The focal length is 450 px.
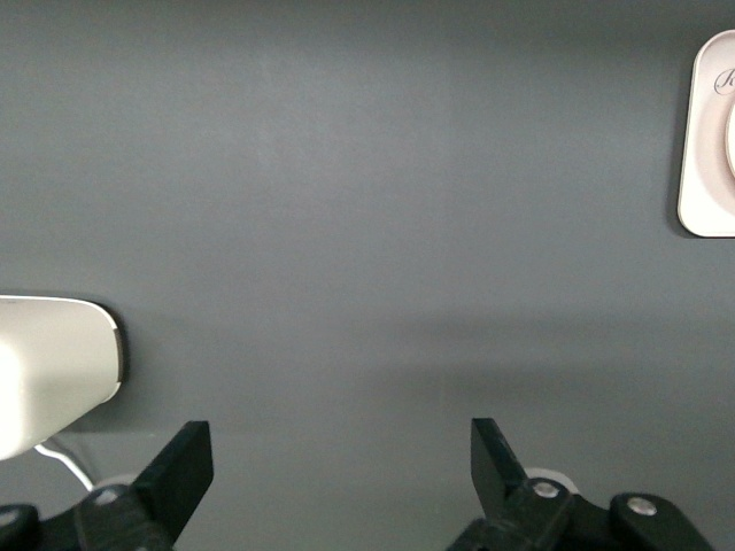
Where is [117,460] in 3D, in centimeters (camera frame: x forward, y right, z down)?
(59.3, -34.1, 24.3)

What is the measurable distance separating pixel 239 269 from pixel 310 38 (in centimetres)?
27.9

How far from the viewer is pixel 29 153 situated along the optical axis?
20.85 inches

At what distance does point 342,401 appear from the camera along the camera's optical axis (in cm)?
56.8

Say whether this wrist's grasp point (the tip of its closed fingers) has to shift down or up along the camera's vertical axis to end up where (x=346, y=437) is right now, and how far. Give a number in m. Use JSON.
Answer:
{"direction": "down", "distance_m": 0.142}

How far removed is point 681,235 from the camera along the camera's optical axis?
1.707 feet

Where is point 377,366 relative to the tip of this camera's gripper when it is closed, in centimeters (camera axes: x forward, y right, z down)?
(39.4, 1.8, 4.6)

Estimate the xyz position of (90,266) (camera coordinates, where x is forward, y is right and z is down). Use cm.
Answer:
(55.0, -35.0, -1.7)

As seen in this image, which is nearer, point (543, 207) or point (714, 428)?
point (543, 207)

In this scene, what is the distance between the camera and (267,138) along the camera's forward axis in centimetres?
51.8

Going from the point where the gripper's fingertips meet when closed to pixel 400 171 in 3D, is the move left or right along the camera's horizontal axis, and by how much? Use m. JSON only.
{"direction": "right", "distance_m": 0.044}

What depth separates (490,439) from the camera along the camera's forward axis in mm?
132

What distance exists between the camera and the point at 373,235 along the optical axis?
0.532 m

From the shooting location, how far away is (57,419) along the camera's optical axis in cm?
45.5

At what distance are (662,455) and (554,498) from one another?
594 mm

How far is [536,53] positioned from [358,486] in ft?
1.873

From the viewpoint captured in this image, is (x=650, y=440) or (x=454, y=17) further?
(x=650, y=440)

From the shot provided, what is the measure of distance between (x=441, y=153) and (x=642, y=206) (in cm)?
24.3

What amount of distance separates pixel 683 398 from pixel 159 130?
2.359 ft

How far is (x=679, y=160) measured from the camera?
506 mm

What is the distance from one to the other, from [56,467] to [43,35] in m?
0.545

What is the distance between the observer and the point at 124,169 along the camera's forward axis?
0.529 m

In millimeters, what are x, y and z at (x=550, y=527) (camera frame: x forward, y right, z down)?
(92, 38, 52)

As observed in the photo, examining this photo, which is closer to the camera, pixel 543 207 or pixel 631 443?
pixel 543 207

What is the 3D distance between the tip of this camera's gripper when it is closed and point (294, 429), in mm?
442
